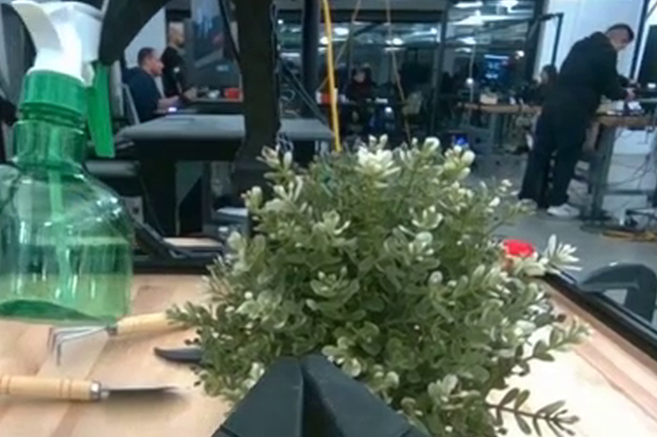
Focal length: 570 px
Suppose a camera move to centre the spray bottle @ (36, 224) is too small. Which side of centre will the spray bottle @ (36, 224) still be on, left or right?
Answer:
left
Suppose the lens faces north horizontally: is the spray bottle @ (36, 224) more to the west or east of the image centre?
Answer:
west
